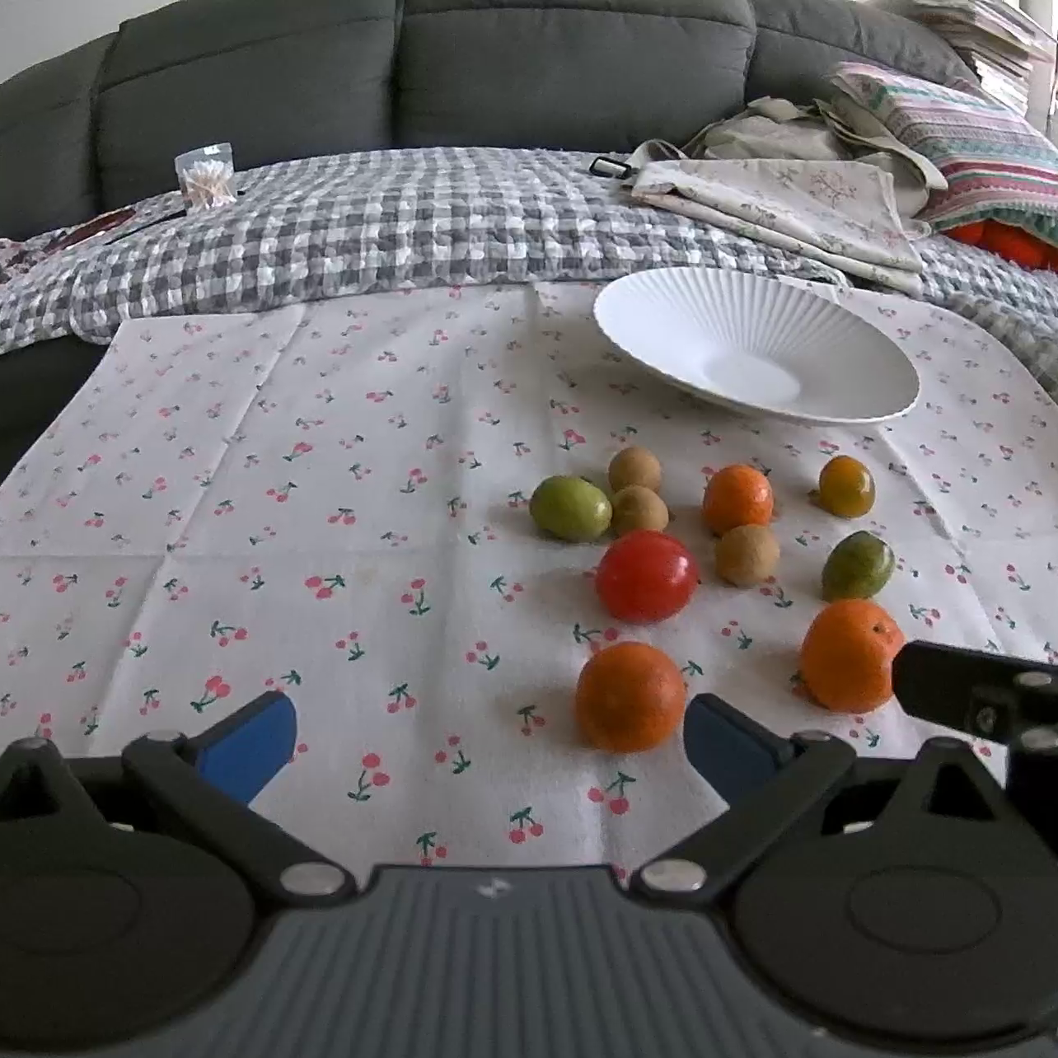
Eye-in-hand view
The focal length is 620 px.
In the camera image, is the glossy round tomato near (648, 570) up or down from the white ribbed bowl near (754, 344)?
down

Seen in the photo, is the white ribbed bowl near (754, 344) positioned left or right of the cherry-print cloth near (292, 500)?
right

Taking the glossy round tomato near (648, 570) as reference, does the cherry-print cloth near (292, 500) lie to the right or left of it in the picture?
left

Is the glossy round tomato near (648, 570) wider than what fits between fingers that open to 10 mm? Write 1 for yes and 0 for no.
1

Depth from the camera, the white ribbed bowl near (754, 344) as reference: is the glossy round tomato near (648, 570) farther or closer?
closer

